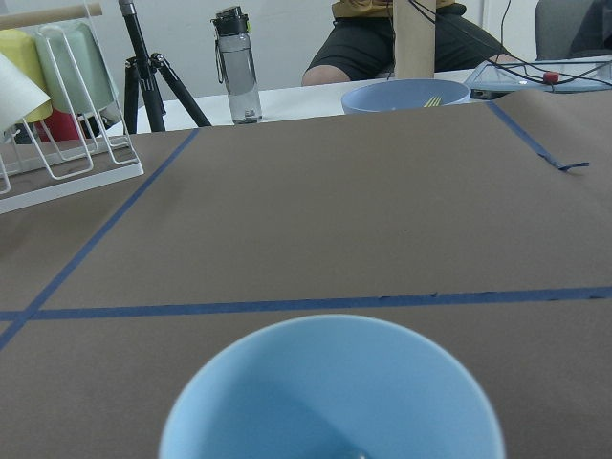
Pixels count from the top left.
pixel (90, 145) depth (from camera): 57.6 centimeters
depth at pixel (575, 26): 147.5 centimeters
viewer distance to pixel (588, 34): 134.4 centimeters
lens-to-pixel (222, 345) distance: 25.6 centimeters
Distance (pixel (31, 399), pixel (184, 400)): 12.9 centimeters
